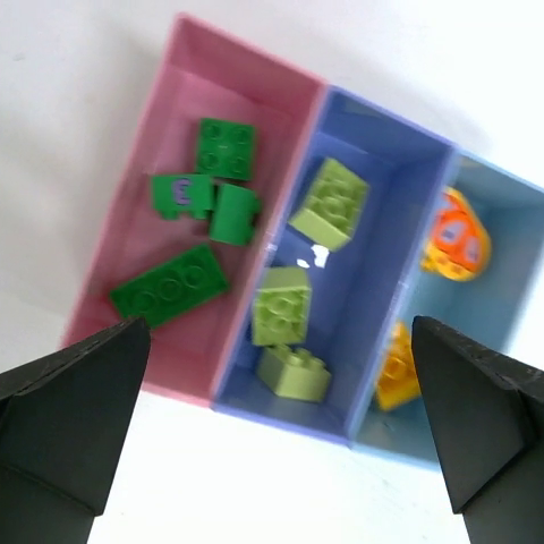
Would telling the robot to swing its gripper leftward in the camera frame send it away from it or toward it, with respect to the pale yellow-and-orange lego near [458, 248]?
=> away from it
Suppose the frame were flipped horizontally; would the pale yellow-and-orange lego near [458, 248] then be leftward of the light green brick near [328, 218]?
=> yes
